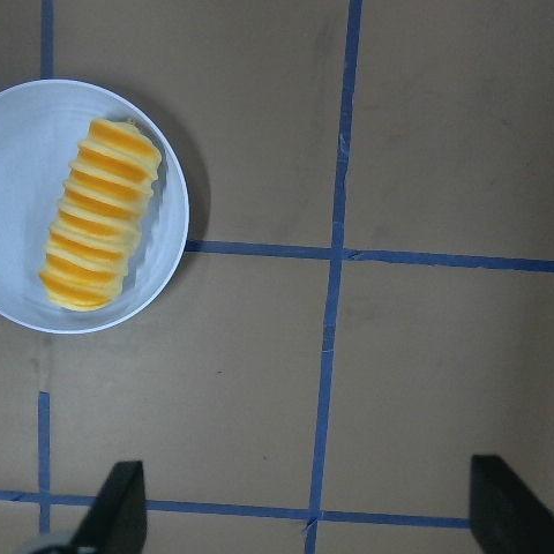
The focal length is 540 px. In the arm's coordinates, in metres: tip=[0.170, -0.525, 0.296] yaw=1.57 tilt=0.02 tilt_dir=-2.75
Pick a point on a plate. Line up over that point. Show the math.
Plate: pixel (4, 170)
Spot straight below the gripper: (282, 313)
Offset right in the image ≈ -0.228 m
Offset up in the image ≈ 0.125 m
Image right, in the arm's axes = (cos(yaw), sin(yaw)) = (cos(1.57), sin(1.57)) = (0.001, 1.000)
Image up, in the arm's axes = (-sin(yaw), cos(yaw)) = (-1.000, 0.001)
Move = offset right · image right + offset up · image up = -0.228 · (0.001, 1.000) + 0.125 · (-1.000, 0.001) = (-0.125, -0.228) m
Target = tip + move = (0.170, -0.525) + (-0.125, -0.228) = (0.045, -0.753) m
Length of the move = √((-0.125)² + (-0.228)²) = 0.260 m
Lined up already (within 0.02 m)? 0.260 ≥ 0.02, so no
